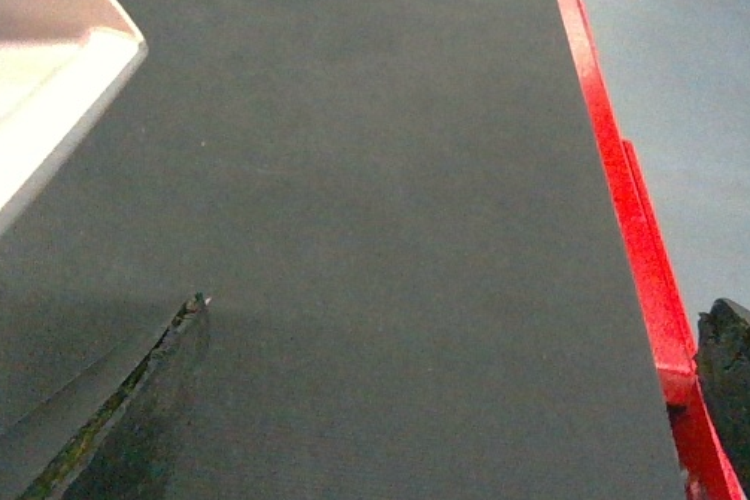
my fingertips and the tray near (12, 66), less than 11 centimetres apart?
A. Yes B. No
B
